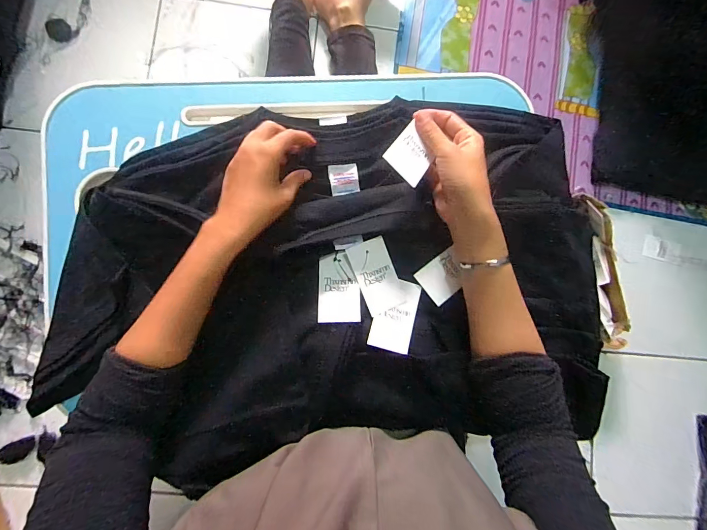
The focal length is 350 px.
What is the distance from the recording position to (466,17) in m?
0.737

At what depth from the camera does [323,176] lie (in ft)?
1.380

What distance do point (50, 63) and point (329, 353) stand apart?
0.772m

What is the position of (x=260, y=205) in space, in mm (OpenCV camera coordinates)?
(-91, -58, 346)

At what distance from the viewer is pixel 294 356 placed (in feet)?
1.223

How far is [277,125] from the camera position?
0.380 metres

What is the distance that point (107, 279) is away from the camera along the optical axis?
1.194 feet

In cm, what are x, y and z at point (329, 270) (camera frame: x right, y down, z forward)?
(-2.7, 0.6, 39.1)

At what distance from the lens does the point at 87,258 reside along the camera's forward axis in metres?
0.369

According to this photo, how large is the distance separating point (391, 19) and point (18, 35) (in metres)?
0.685

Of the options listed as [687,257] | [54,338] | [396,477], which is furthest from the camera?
[687,257]

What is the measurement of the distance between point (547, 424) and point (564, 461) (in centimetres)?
3.1

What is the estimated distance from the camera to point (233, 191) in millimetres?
349

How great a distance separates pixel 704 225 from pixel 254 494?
3.152 ft

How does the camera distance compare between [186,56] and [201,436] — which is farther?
[186,56]

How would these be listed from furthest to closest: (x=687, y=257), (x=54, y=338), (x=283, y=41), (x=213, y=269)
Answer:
(x=687, y=257) > (x=283, y=41) > (x=54, y=338) > (x=213, y=269)

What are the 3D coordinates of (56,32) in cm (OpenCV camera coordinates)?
(-55.4, -43.4, 66.0)

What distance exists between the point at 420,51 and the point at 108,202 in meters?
0.644

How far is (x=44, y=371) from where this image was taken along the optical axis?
361 millimetres

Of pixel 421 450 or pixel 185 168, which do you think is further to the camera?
pixel 185 168

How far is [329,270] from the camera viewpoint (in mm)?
391

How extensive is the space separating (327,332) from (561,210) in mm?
301

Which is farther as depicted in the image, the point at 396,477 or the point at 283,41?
the point at 283,41
